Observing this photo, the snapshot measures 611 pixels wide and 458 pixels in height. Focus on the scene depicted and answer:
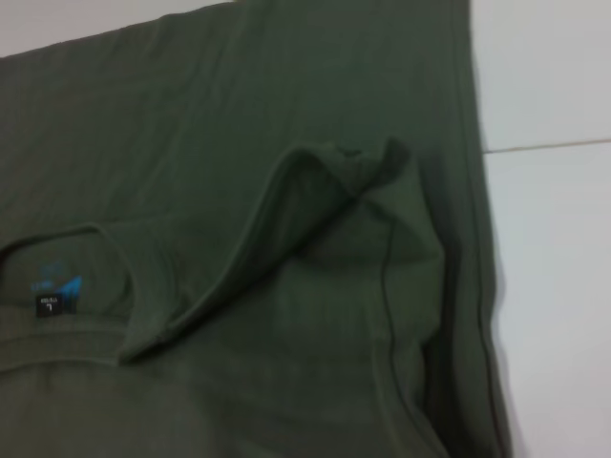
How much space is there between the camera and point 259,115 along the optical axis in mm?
400

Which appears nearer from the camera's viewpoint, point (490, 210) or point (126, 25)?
point (490, 210)

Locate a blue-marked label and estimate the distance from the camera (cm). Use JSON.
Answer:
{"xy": [54, 291], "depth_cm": 36.8}

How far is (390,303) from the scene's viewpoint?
28.5cm

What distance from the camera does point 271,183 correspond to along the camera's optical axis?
29.3 centimetres

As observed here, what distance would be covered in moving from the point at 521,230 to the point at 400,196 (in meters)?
0.06

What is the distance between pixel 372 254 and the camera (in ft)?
1.00

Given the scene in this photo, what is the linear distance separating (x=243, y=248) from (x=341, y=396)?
86mm

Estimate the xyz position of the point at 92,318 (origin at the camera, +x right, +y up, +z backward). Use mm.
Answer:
(-130, -51, -345)

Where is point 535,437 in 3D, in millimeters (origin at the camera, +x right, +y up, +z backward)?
(90, -83, -235)

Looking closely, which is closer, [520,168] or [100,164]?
[520,168]

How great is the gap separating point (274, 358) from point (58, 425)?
12.4cm

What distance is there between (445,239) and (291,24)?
0.777 feet

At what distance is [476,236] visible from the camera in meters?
0.29

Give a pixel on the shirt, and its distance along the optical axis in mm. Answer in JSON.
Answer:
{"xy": [239, 144], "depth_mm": 391}

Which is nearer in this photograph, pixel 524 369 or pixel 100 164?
pixel 524 369

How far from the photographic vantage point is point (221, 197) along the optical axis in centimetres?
36.7

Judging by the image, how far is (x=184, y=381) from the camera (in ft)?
0.99

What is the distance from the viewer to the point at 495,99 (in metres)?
0.34
